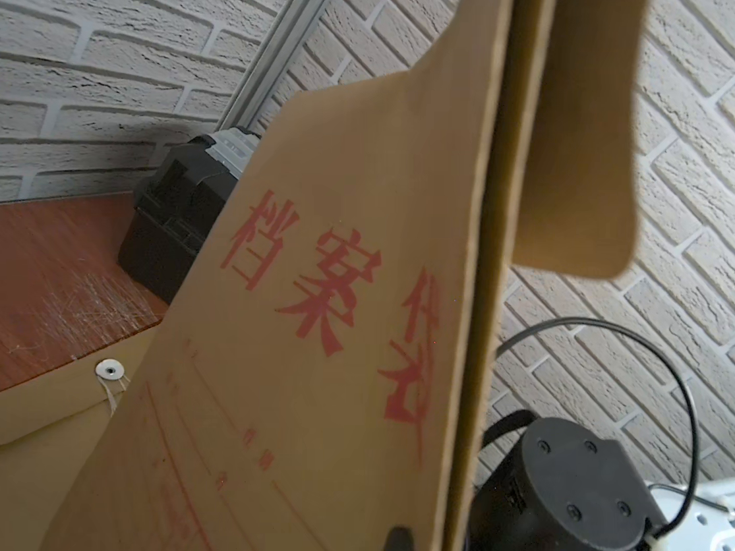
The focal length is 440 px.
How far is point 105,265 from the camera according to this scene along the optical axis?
22.84 inches

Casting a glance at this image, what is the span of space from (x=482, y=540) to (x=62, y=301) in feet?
1.61

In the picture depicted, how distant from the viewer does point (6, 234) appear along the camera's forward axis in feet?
1.73

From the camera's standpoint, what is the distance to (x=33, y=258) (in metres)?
0.53

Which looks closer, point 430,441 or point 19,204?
point 430,441

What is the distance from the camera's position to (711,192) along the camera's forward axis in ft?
1.80

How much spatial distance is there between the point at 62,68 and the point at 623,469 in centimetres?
61.9

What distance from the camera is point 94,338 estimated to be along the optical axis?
50.4 cm

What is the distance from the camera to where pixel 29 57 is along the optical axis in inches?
19.06

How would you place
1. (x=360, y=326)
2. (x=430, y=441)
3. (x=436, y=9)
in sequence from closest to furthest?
(x=430, y=441)
(x=360, y=326)
(x=436, y=9)

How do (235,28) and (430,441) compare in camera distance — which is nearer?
(430,441)

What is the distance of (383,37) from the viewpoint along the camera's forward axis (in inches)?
26.59

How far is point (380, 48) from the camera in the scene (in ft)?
2.23

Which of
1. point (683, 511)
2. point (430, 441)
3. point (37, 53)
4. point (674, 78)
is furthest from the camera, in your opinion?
point (674, 78)

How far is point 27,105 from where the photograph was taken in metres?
0.52

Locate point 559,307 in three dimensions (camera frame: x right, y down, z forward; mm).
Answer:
(304, 48, 666)

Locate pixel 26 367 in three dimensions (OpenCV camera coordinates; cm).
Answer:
(-30.8, 7.9, 44.6)

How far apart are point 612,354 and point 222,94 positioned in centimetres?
71.9

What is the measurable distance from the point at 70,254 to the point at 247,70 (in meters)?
0.36

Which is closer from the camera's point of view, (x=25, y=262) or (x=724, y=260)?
(x=25, y=262)

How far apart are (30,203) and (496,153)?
2.136 feet

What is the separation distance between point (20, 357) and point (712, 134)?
80.7 cm

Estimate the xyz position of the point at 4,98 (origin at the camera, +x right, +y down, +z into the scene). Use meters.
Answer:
(-0.358, -0.166, 0.496)
